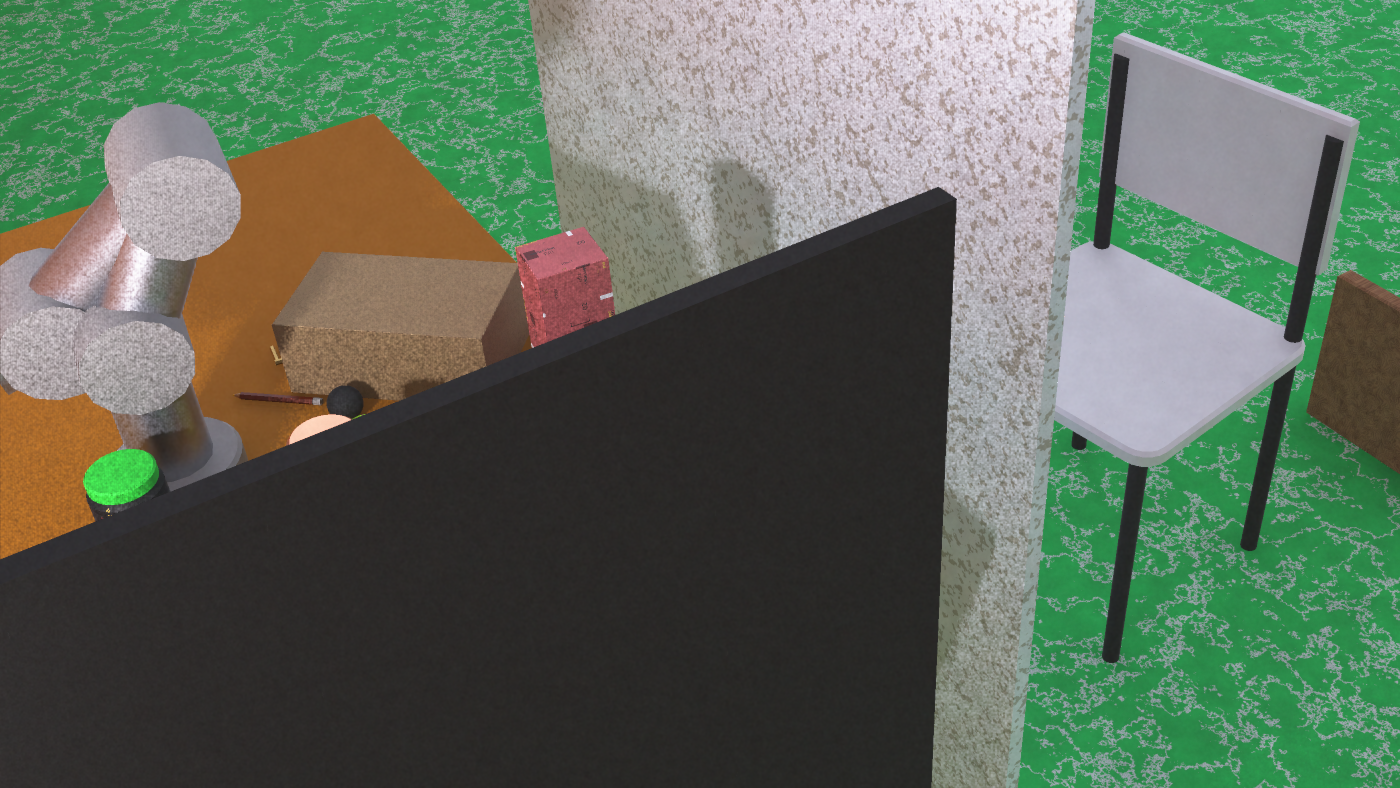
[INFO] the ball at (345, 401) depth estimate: 1.69 meters
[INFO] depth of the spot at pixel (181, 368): 1.52 meters
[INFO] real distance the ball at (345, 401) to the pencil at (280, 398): 0.10 meters
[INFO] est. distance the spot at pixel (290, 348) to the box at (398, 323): 0.13 meters
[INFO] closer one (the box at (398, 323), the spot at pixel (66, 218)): The box at (398, 323)
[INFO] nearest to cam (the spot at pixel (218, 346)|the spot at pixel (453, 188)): The spot at pixel (218, 346)
